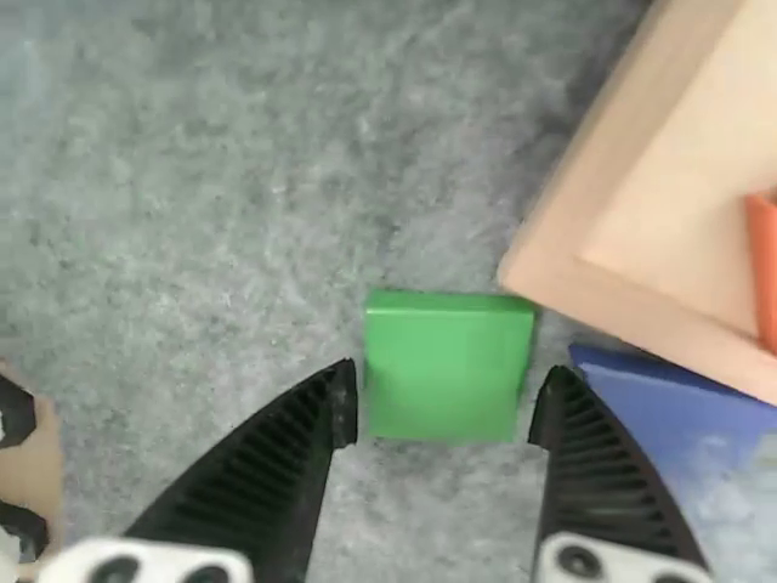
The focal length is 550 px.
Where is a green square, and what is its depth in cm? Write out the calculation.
Position in the image: (448, 366)
Endpoints: (364, 363), (527, 371)
Span in pixels = sqrt((527 - 364)^2 + (371 - 363)^2) = 163 px
Real span ≈ 3.7 cm
Depth = focal length * real span / span in pixels = 550 * 3.7 / 163 = 12.5 cm
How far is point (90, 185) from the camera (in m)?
0.121
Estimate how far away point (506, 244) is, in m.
0.120
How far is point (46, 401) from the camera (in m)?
0.153
